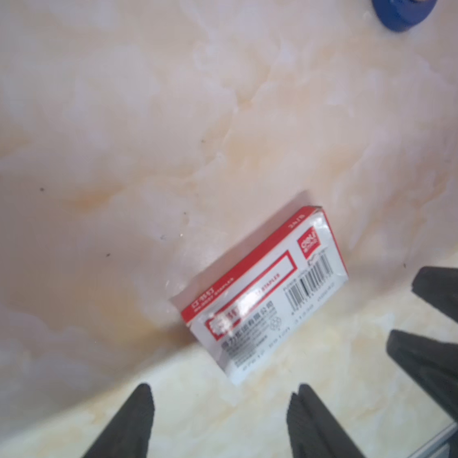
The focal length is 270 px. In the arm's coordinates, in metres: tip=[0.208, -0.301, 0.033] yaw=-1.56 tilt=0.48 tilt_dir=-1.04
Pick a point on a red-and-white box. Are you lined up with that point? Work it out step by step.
Red-and-white box: pixel (241, 318)
Where the gripper would land: (194, 355)
Offset right in the picture ≈ 0.015 m
Offset up in the picture ≈ 0.019 m
Picture right, in the arm's axes = (cos(yaw), sin(yaw)) = (cos(-1.56), sin(-1.56)) = (0.011, -1.000)
Picture up, in the arm's axes = (-sin(yaw), cos(yaw)) = (1.000, 0.011)
Move = offset right × picture right + offset up × picture up = 0.015 × (0.011, -1.000) + 0.019 × (1.000, 0.011) = (0.019, -0.015) m
New position = tip + move = (0.208, -0.301) + (0.019, -0.015) = (0.227, -0.316) m
Distance to move = √(0.019² + (-0.015)²) = 0.024 m
Lined up (within 0.02 m)? 0.024 ≥ 0.02, so no
